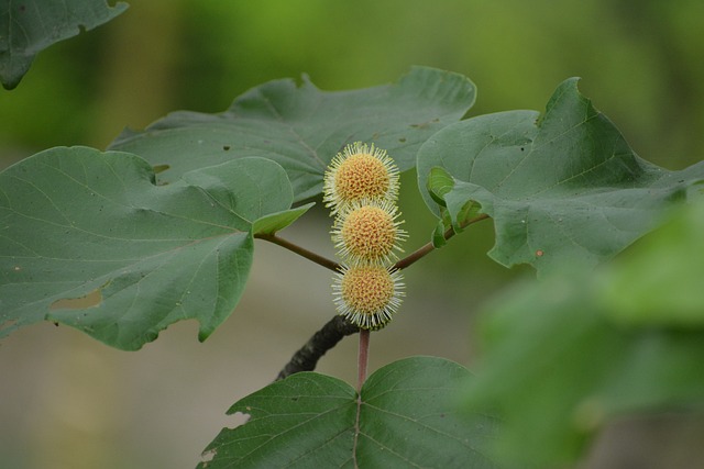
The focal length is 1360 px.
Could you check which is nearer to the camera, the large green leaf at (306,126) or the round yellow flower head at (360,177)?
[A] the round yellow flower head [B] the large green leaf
[A]
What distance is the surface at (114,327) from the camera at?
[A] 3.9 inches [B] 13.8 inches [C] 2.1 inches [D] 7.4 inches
[B]
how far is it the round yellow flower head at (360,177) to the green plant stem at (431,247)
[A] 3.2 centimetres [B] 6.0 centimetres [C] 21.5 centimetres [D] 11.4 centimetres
[A]
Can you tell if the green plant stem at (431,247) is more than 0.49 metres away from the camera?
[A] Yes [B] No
[B]
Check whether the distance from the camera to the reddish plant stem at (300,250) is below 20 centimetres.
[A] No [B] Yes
[A]
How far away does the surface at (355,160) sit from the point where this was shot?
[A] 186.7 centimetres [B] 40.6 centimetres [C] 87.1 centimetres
[B]
